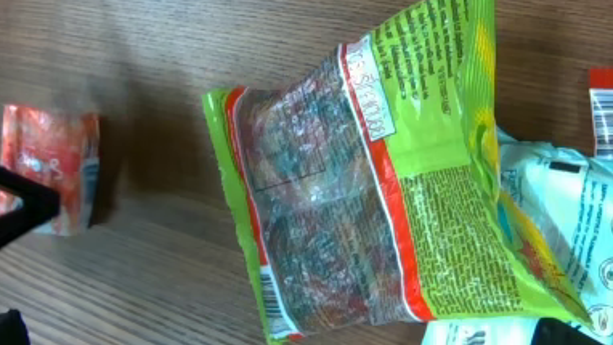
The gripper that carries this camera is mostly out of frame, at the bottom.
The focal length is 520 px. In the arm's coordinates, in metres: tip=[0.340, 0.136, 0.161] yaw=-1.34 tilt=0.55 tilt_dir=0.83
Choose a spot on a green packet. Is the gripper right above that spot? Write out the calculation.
Green packet: at (387, 239)
Going straight down, the gripper lands at: (382, 240)
Error right in the picture ≈ 0.002 m
Error up in the picture ≈ 0.001 m
Picture right, in the arm's axes = (cos(yaw), sin(yaw)) = (cos(-1.34), sin(-1.34)) = (0.229, -0.973)
Picture up, in the arm's axes = (-sin(yaw), cos(yaw)) = (0.973, 0.229)
Move = error right × picture right + error up × picture up = 0.002 × (0.229, -0.973) + 0.001 × (0.973, 0.229) = (0.001, -0.002) m
Goal = tip + move = (0.340, 0.136) + (0.001, -0.002) = (0.341, 0.134) m
Length of the move = √(0.001² + (-0.002)²) = 0.002 m
Lined up (within 0.02 m)? 0.002 < 0.02, so yes
